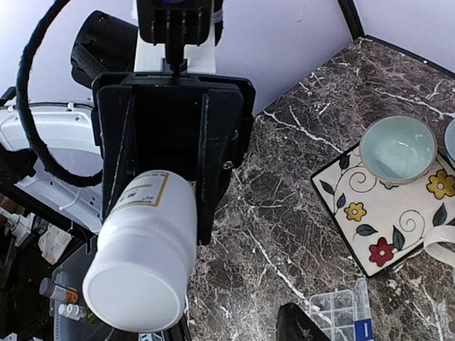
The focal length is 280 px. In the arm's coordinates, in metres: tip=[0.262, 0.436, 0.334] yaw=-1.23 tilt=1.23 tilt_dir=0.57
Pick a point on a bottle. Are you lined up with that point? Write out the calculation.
Bottle: at (143, 262)
Where the gripper would land if lowered vertically: (207, 318)
Error right in the picture ≈ 0.010 m (measured in the arm's xy plane; from this camera angle, the point appears left of the landing spot)
Error up in the picture ≈ 0.006 m
Picture right, in the arm's axes = (cos(yaw), sin(yaw)) = (cos(-1.23), sin(-1.23)) = (0.334, -0.942)
Picture up, in the arm's axes = (-sin(yaw), cos(yaw)) = (0.942, 0.334)
Move = error right · picture right + error up · picture up = 0.010 · (0.334, -0.942) + 0.006 · (0.942, 0.334) = (0.009, -0.007) m
Target = tip + move = (0.262, 0.436) + (0.009, -0.007) = (0.271, 0.429) m
Length of the move = √(0.009² + (-0.007)²) = 0.011 m
Lined up (within 0.02 m)? 0.011 < 0.02, so yes
